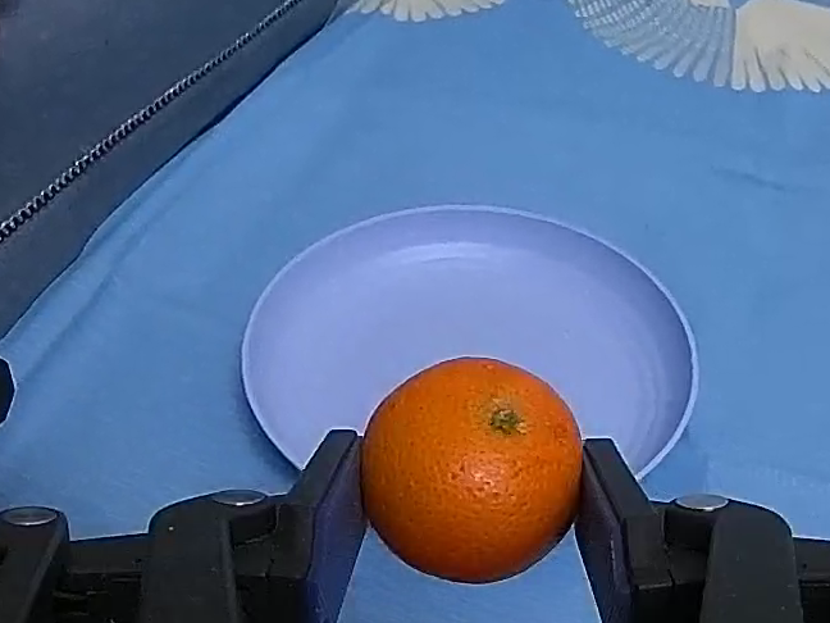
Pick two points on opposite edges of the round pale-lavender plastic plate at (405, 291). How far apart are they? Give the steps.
Actual span ≈ 20.0 cm
Opposite edges: (245, 333), (694, 345)
Apparent span = √((694 - 245)² + (345 - 333)²) = 449 px
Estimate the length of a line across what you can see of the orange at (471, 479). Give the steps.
Actual span ≈ 3.3 cm
Opposite edges: (471, 358), (471, 582)
Apparent span = 582 - 358 = 224 px
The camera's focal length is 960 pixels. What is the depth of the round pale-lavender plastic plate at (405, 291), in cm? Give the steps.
Depth = focal length × actual span / apparent span = 960 × 20.0 / 449 = 42.8 cm
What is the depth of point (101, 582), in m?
0.087
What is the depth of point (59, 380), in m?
0.409
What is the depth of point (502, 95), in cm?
63.7
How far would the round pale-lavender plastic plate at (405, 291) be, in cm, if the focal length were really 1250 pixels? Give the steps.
Depth = focal length × actual span / apparent span = 1250 × 20.0 / 449 = 55.7 cm
